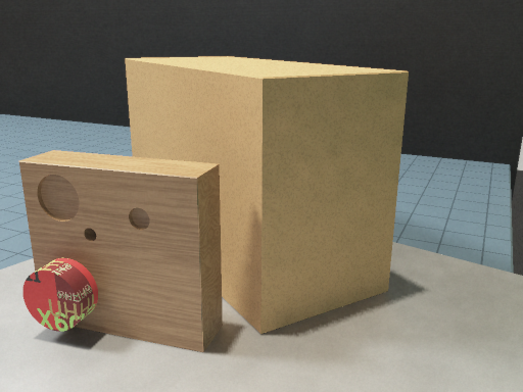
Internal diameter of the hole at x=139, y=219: 0.5 inches
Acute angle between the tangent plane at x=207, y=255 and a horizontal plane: 90 degrees
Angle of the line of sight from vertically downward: 72 degrees
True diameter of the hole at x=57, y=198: 1.2 inches
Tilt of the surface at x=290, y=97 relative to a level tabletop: 90 degrees
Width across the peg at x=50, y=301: 1.6 inches
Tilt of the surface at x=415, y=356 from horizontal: 0 degrees
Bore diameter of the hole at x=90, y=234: 0.3 inches
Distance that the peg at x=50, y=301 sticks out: 0.7 inches
